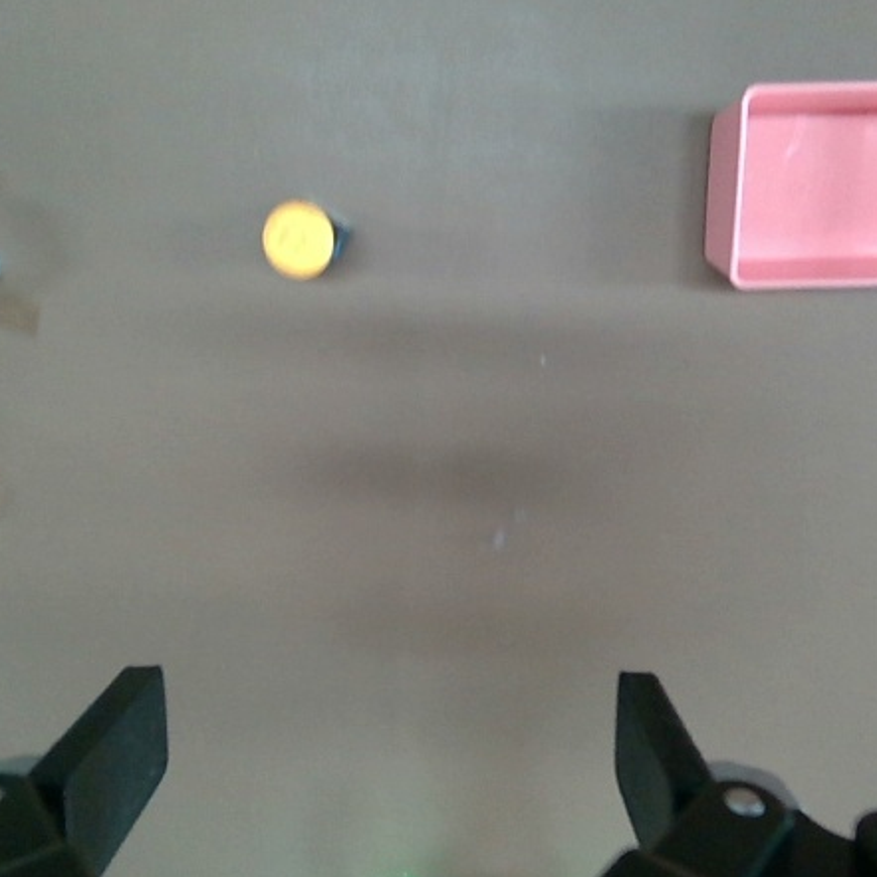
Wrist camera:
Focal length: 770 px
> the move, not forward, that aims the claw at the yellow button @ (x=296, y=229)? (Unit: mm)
70 mm to the left / 129 mm up.
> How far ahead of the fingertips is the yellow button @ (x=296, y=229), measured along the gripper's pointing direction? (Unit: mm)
Approx. 272 mm.
